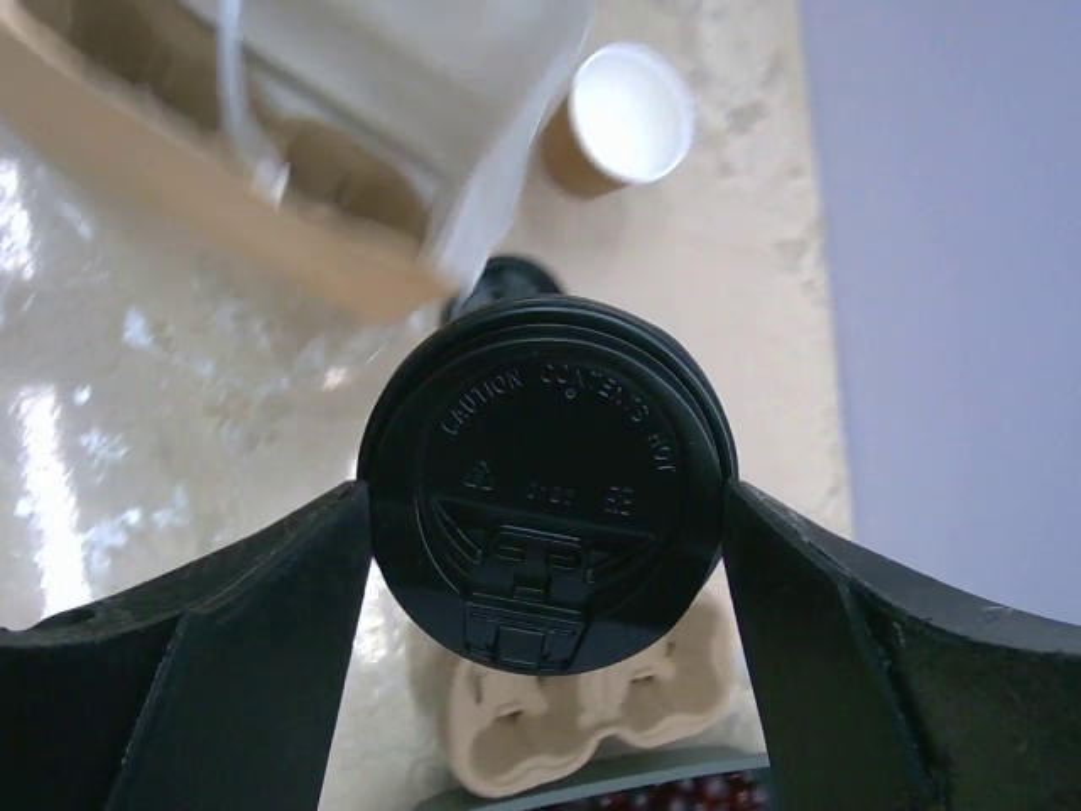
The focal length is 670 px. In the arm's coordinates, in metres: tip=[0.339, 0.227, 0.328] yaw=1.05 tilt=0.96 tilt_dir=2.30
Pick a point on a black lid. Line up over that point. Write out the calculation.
Black lid: at (549, 451)
Where the gripper would land: (541, 494)
Offset right in the picture ≈ 0.001 m
Offset up in the picture ≈ 0.010 m
Picture right, in the arm's axes = (cos(yaw), sin(yaw)) = (cos(1.05), sin(1.05)) = (0.498, 0.867)
Picture up, in the arm's axes = (-sin(yaw), cos(yaw)) = (-0.867, 0.498)
Move = offset right × picture right + offset up × picture up = 0.001 × (0.498, 0.867) + 0.010 × (-0.867, 0.498) = (-0.008, 0.006) m
Goal = tip + move = (0.339, 0.227) + (-0.008, 0.006) = (0.331, 0.233) m
Distance to move = √((-0.008)² + 0.006²) = 0.010 m
Lined up already (within 0.02 m)? 0.010 < 0.02, so yes
